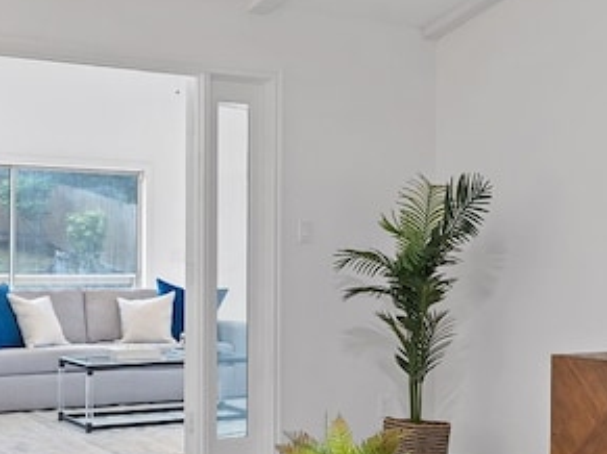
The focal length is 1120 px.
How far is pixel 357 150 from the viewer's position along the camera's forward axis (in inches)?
225

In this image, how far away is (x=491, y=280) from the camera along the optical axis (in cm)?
549

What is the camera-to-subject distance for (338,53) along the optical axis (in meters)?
5.67

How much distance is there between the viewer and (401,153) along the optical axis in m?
5.84

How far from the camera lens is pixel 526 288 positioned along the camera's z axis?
207 inches

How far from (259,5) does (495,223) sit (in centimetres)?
155

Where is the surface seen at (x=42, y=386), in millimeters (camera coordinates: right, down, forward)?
(-1865, 1148, 8158)

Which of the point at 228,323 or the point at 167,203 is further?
the point at 167,203

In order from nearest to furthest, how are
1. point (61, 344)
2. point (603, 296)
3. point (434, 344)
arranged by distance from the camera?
point (603, 296) → point (434, 344) → point (61, 344)

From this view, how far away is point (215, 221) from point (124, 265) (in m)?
4.65

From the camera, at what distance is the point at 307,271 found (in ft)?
18.2

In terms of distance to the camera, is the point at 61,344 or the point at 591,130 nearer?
the point at 591,130

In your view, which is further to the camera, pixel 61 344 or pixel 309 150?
pixel 61 344

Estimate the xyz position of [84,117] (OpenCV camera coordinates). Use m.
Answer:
(-1.82, -0.91, 9.52)

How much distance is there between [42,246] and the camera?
961 centimetres

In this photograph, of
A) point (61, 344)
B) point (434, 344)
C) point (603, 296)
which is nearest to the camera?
point (603, 296)

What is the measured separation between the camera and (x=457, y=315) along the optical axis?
5691 millimetres

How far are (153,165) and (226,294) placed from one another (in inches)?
181

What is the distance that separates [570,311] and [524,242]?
17.9 inches

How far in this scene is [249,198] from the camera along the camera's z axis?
549cm

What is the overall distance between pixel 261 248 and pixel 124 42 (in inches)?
46.3

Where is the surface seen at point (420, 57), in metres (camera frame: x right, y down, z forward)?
(0.62, -0.90, 5.92)

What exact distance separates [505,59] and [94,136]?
4947mm
